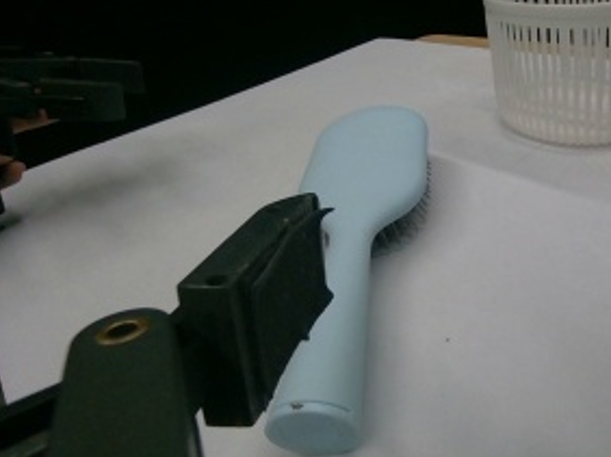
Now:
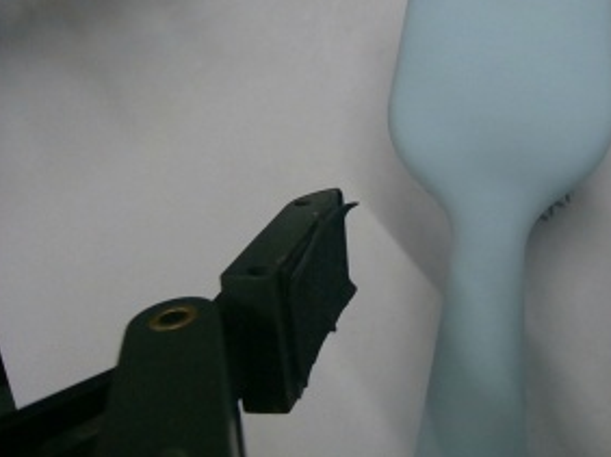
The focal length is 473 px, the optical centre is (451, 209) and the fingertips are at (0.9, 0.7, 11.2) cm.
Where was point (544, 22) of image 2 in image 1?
[385, 143]
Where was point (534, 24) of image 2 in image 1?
[379, 144]
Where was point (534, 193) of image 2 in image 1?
[374, 213]
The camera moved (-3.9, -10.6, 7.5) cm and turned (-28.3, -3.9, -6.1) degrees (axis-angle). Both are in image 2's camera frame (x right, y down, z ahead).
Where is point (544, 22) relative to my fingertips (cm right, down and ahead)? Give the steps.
In image 1: (385, 143)
Lens distortion: small
Without the rotation = (385, 143) rotated by (28.3, 3.9, 6.1) degrees = (430, -143)
Parallax in y = -143 - 22 = -165 px
Pixels from centre = -143 - 209 = -352 px
Depth = (focal length * move down - pixels from centre * move ahead) / parallax = (473 * (-10.6) - (-352) * 7.5) / (-165) = (-5013.8 - (-2640)) / (-165) = -2373.8 / (-165) = 14.4 cm
Right of the camera = (x - centre x) * depth / focal length = (544 - 451) * 14.4 / 473 = 2.8 cm
Down from the camera = (y - centre y) * depth / focal length = (22 - 209) * 14.4 / 473 = -5.7 cm
Offset = (right, down, depth) - fingertips = (2.8, -5.7, 14.4) - (0.9, 0.7, 11.2) = (1.9, -6.4, 3.2) cm
Between the fingers? no
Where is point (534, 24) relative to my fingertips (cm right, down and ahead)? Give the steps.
In image 1: (379, 144)
Lens distortion: small
Without the rotation = (379, 144) rotated by (28.3, 3.9, 6.1) degrees = (423, -142)
Parallax in y = -142 - 24 = -166 px
Pixels from centre = -142 - 209 = -351 px
Depth = (focal length * move down - pixels from centre * move ahead) / parallax = (473 * (-10.6) - (-351) * 7.5) / (-166) = (-5013.8 - (-2632.5)) / (-166) = -2381.3 / (-166) = 14.3 cm
Right of the camera = (x - centre x) * depth / focal length = (534 - 451) * 14.3 / 473 = 2.5 cm
Down from the camera = (y - centre y) * depth / focal length = (24 - 209) * 14.3 / 473 = -5.6 cm
Offset = (right, down, depth) - fingertips = (2.5, -5.6, 14.3) - (0.9, 0.7, 11.2) = (1.6, -6.3, 3.1) cm
Between the fingers? no
